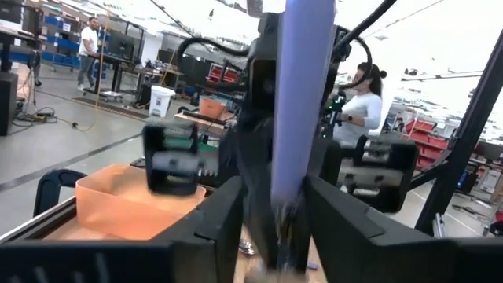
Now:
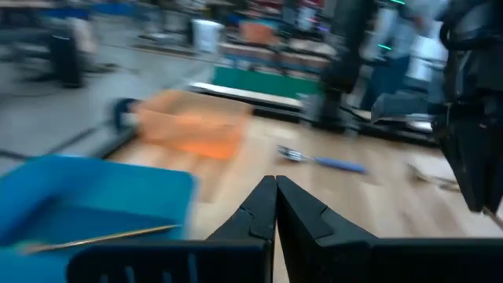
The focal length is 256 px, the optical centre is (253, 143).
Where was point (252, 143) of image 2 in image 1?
hidden
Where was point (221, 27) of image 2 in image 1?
[174, 94]
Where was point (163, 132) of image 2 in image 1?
[101, 216]
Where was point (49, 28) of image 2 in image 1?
out of view
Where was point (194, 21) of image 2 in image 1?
[148, 85]
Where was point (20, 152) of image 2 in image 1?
out of view
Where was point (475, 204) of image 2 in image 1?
moved
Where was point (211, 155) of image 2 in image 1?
hidden
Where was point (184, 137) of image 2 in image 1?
[125, 223]
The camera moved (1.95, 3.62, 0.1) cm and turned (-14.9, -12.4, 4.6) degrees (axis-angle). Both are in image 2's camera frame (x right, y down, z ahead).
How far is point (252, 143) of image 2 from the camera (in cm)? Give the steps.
Same point in image 1: hidden, so can't triangulate
Estimated depth ≈ 50.8 cm
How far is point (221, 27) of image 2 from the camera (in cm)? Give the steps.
Same point in image 1: (174, 94)
Lens distortion: small
Without the rotation = (174, 94) rotated by (14.9, 12.4, -4.6) degrees = (221, 28)
Disparity in y = 28 - 27 = 1 px, too small to triangulate
Estimated depth ≈ 476.1 cm
